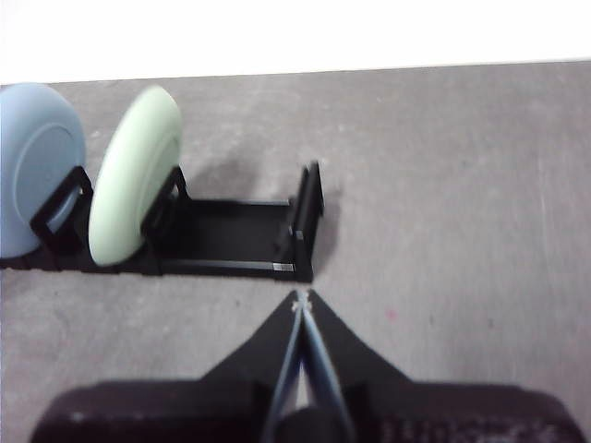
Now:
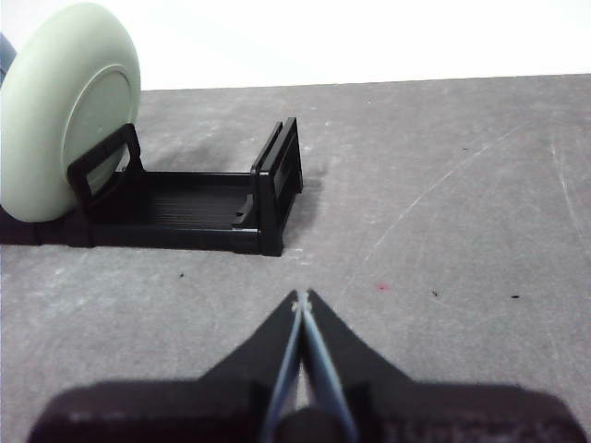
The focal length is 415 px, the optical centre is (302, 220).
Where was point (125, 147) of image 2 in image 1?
[174, 185]
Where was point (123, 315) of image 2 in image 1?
[200, 341]
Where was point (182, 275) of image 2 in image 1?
[238, 304]
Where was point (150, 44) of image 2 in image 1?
[166, 37]
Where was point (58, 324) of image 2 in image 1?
[154, 349]
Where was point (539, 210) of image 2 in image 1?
[519, 237]
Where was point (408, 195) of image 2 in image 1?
[413, 218]
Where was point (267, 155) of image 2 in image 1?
[300, 209]
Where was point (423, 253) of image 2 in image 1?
[423, 281]
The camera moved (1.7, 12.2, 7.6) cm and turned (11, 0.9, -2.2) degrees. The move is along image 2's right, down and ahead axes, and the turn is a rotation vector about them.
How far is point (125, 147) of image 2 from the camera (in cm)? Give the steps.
Match in image 1: (174, 185)
Lens distortion: small
Without the rotation = (174, 185) rotated by (-11, -0.9, 2.2) degrees = (167, 260)
Disparity in y = 260 - 147 = 113 px
Pixels from centre = 260 - 220 = 40 px
Depth = (focal length * move down - pixels from centre * move ahead) / disparity = (415 * 12.2 - 40 * 7.6) / 113 = (5063 - 304) / 113 = 4759 / 113 = 42.1 cm
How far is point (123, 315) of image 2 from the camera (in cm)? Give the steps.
Match in image 1: (200, 341)
Lens distortion: small
Without the rotation = (200, 341) rotated by (-11, -0.9, 2.2) degrees = (178, 430)
Disparity in y = 430 - 315 = 115 px
Pixels from centre = 430 - 220 = 210 px
Depth = (focal length * move down - pixels from centre * move ahead) / disparity = (415 * 12.2 - 210 * 7.6) / 115 = (5063 - 1596) / 115 = 3467 / 115 = 30.1 cm
